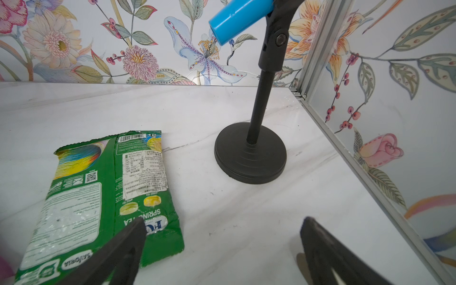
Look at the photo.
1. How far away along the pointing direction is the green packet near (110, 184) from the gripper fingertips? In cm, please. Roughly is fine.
8 centimeters
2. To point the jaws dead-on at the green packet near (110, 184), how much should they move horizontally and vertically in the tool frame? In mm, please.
124 millimeters to the left, then 40 millimeters down
